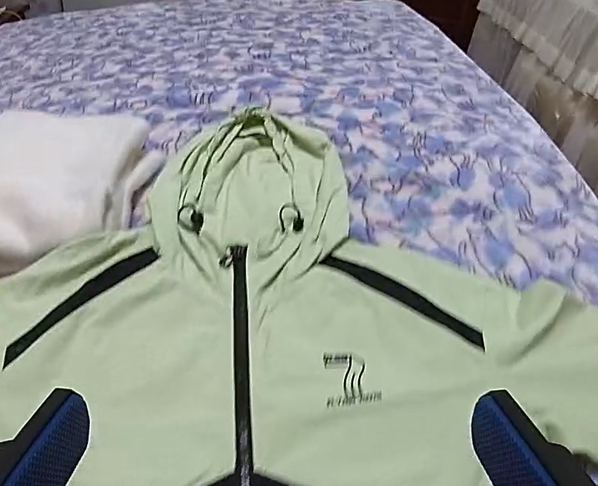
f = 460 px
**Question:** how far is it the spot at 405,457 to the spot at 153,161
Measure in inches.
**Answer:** 19.7

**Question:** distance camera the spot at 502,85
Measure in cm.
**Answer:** 156.9

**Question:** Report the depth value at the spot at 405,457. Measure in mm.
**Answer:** 353

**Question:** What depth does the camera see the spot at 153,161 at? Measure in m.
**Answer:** 0.624

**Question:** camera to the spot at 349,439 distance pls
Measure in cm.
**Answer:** 36.6

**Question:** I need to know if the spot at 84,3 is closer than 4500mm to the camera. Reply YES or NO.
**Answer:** YES

